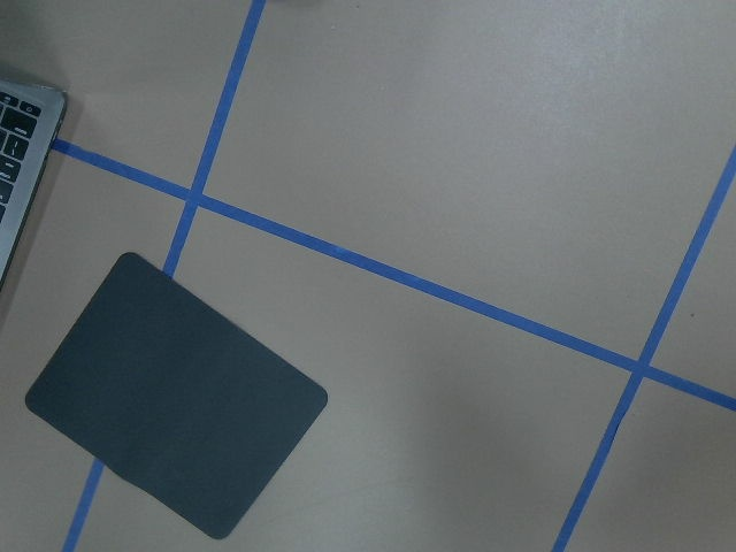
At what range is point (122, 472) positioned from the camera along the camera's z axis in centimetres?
45.6

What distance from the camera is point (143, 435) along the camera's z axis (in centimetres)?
45.2

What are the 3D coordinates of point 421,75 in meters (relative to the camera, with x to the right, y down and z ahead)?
(0.042, -0.157, 0.420)

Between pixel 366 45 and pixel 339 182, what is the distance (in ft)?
0.357

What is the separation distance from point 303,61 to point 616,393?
0.375 meters

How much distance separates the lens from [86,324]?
17.46 inches

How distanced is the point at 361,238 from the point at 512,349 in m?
0.155

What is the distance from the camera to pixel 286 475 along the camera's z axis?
45.5 centimetres

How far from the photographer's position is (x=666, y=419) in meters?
0.446

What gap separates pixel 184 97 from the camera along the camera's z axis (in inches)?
16.69

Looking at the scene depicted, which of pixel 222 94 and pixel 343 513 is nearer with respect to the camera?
pixel 222 94

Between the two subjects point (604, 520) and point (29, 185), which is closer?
point (29, 185)

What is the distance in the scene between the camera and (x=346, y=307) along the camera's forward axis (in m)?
0.439

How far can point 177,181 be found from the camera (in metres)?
0.431

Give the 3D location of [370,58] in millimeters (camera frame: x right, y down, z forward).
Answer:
(2, -171, 419)

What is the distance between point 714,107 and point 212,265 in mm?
423

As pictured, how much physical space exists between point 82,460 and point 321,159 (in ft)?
1.081

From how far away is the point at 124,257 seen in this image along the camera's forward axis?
437 millimetres

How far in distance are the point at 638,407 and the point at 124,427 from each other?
435 mm

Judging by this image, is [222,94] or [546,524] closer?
[222,94]

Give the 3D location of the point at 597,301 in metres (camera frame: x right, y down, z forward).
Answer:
(0.188, 0.023, 0.436)
